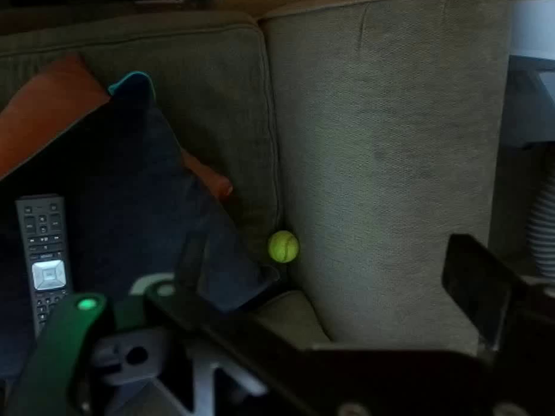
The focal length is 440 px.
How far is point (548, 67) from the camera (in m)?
0.688
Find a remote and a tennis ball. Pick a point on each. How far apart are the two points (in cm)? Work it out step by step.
Remote: pixel (45, 248), depth ≈ 50.1 cm
Tennis ball: pixel (283, 246), depth ≈ 85.3 cm
Gap in the image plane ≈ 30.7 cm
Depth gap = 85.3 - 50.1 = 35.2 cm
Straight-line distance = √(gap in the image plane² + depth gap²) = √(30.7² + 35.2²) = 46.7 cm
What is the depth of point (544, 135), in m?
0.813
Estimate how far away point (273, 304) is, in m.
0.862
